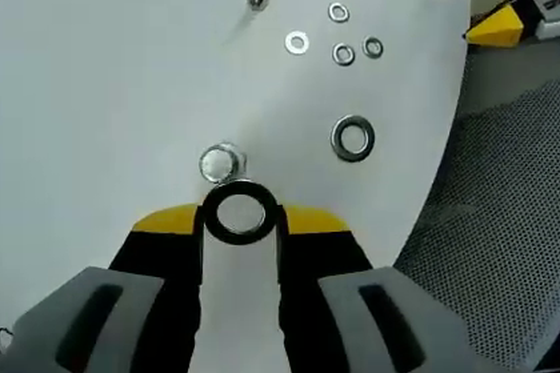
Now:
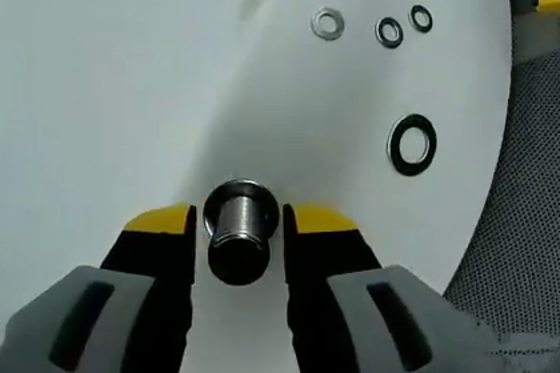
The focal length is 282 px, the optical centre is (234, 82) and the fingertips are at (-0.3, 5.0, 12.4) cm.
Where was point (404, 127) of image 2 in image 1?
[346, 124]
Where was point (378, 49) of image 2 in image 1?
[332, 66]
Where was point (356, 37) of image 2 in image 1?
[316, 56]
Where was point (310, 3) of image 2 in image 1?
[286, 28]
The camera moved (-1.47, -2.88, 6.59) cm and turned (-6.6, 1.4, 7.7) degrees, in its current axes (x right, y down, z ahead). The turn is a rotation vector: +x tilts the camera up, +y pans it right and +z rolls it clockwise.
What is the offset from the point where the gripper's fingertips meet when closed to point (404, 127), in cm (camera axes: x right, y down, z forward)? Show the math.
Same point in image 1: (346, 124)
Lens distortion: too large to triangulate
Depth by eye ≈ 14.1 cm
Right of the camera ≈ 9.9 cm
Down from the camera ≈ 2.7 cm
From the fingertips = (right, down, depth) − fingertips = (9.9, 2.7, 14.1) − (-0.3, 5.0, 12.4) = (10.2, -2.3, 1.7) cm
Would closing now pinch that exact spot? no
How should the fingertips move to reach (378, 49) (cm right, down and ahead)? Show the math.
Same point in image 1: (332, 66)
Lens distortion: too large to triangulate
Depth by eye ≈ 15.0 cm
Right of the camera ≈ 8.4 cm
Down from the camera ≈ -1.9 cm
From the fingertips = (right, down, depth) − fingertips = (8.4, -1.9, 15.0) − (-0.3, 5.0, 12.4) = (8.7, -6.9, 2.6) cm
Would closing now pinch that exact spot? no
